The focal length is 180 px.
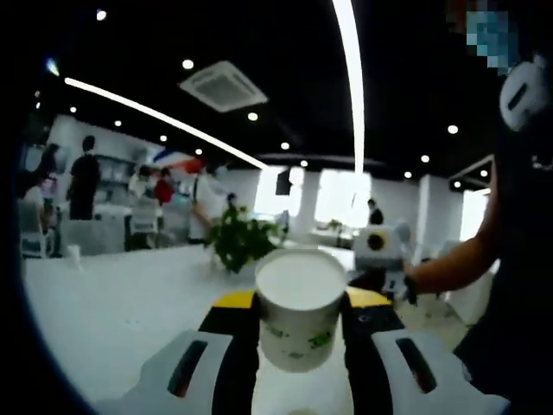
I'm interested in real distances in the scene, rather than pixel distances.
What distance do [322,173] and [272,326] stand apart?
5565 mm

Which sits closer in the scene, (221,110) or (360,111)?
(360,111)

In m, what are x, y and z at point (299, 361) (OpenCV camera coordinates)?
(0.003, 0.101, 0.095)

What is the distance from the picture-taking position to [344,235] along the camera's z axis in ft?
10.80

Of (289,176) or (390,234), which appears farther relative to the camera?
(289,176)

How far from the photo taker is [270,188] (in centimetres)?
578.4

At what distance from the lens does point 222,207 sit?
154.6 centimetres

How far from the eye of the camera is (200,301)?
1.710 ft

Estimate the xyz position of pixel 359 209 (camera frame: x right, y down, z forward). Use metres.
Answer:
(1.825, -0.080, 4.944)

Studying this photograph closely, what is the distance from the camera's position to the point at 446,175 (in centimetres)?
351.9

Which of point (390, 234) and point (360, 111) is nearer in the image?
point (390, 234)

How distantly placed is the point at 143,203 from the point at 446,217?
20.152ft

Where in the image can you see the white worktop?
[113,303]

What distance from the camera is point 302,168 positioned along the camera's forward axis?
569.3cm

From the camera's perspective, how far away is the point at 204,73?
1.43m

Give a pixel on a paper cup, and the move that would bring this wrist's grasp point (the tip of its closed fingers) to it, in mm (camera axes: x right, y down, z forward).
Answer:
(299,307), offset (5, -6, -45)

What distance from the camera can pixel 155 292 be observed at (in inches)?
18.34

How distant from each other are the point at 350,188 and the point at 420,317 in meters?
4.10

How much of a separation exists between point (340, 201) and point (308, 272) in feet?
17.21
